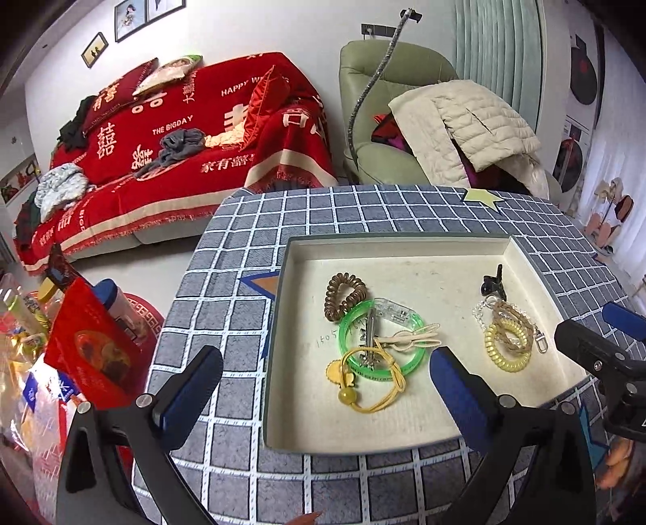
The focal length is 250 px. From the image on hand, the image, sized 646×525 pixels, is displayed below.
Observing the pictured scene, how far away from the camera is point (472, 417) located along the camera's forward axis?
2.51 inches

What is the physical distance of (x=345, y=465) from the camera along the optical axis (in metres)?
0.140

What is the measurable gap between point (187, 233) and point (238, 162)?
43.3cm

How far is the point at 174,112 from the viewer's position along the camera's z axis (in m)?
1.088

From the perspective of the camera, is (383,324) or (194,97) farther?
(194,97)

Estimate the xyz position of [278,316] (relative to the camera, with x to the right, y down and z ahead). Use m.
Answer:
(-0.040, 0.034, 0.208)

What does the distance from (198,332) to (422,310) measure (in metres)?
0.225

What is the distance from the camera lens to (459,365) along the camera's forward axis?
0.087 m

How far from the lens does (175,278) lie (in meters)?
1.063

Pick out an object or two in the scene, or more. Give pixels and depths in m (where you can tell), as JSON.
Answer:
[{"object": "metal clip", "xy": [369, 335], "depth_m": 0.200}, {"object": "yellow beaded cord", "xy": [375, 387]}, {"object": "beige jacket", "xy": [464, 121], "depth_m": 0.531}, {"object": "yellow coil tie", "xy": [505, 348]}, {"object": "red-covered sofa", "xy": [181, 132], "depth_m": 1.008}, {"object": "shallow cream tray", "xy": [403, 250], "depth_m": 0.280}]

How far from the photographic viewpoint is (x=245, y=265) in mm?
293

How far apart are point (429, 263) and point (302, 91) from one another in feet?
4.619

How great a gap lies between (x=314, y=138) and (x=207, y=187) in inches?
18.36

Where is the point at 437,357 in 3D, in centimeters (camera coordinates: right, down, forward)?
(5.1, 3.7, 10.0)

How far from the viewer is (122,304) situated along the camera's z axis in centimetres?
38.0

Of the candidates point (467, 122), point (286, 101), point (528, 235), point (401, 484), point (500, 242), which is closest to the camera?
point (401, 484)

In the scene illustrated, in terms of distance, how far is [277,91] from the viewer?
847 mm

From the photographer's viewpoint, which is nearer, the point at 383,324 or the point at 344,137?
the point at 383,324
